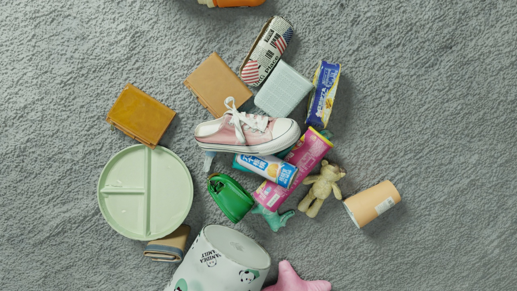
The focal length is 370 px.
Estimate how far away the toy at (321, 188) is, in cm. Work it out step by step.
Opposite edges: (343, 168), (301, 211)
Actual size ≈ 14.6 cm
Size in pixels = sqrt((343 - 301)^2 + (211 - 168)^2) = 60 px
Depth = focal length * actual size / size in pixels = 370 * 14.6 / 60 = 90.0 cm
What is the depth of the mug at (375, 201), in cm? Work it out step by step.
Opposite edges: (349, 216), (395, 187)
Actual size ≈ 13.2 cm
Size in pixels = sqrt((395 - 349)^2 + (216 - 187)^2) = 54 px
Depth = focal length * actual size / size in pixels = 370 * 13.2 / 54 = 90.4 cm
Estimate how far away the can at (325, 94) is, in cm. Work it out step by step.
Opposite edges: (329, 63), (315, 127)
Actual size ≈ 14.8 cm
Size in pixels = sqrt((329 - 315)^2 + (127 - 63)^2) = 66 px
Depth = focal length * actual size / size in pixels = 370 * 14.8 / 66 = 83.0 cm
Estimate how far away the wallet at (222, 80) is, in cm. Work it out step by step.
Opposite edges: (199, 64), (238, 107)
Actual size ≈ 13.3 cm
Size in pixels = sqrt((238 - 199)^2 + (107 - 64)^2) = 58 px
Depth = focal length * actual size / size in pixels = 370 * 13.3 / 58 = 84.8 cm
